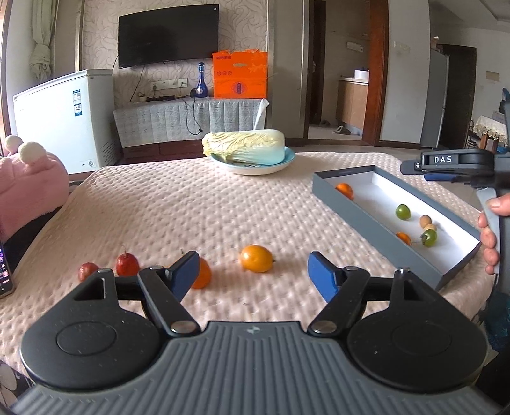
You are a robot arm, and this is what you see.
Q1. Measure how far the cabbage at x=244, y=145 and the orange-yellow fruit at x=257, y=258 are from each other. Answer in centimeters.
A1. The distance is about 32.9 centimeters.

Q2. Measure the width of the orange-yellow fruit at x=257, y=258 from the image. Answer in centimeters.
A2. 4.0 centimeters wide.

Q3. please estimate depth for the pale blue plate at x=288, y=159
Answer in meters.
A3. About 0.560 meters from the camera.

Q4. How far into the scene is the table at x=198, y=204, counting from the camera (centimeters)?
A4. It's 41.5 centimeters away.

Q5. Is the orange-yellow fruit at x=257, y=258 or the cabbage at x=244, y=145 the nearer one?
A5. Pretty sure it's the orange-yellow fruit.

